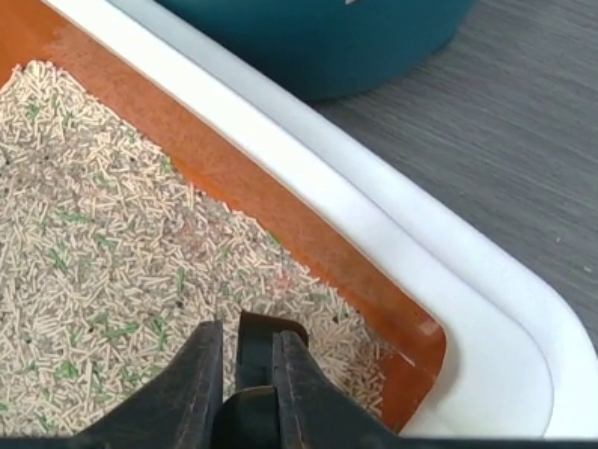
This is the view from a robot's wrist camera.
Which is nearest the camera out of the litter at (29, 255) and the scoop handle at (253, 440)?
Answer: The scoop handle.
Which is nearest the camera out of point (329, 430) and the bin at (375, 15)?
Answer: Point (329, 430).
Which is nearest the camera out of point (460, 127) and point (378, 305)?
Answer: Point (378, 305).
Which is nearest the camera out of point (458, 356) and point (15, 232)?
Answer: Point (458, 356).
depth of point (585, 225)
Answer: About 32.9 centimetres.
